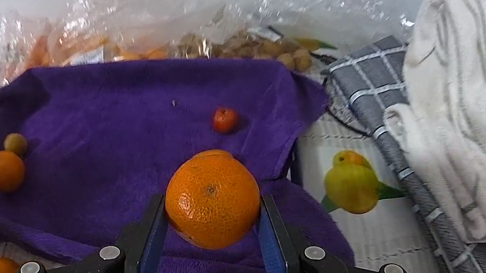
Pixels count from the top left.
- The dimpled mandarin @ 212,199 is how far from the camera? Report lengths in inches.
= 4.0
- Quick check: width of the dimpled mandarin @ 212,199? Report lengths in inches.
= 1.5
